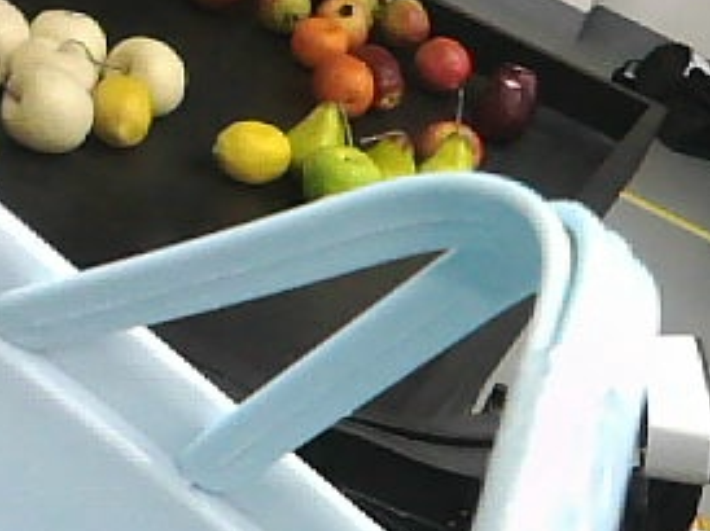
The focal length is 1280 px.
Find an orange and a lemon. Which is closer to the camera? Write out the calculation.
Orange: at (343, 79), depth: about 153.0 cm
Lemon: at (252, 148), depth: about 128.5 cm
Depths: 128.5 < 153.0
Answer: lemon
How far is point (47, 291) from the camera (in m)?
0.212
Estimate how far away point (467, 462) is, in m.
0.483
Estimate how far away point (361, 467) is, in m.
0.480
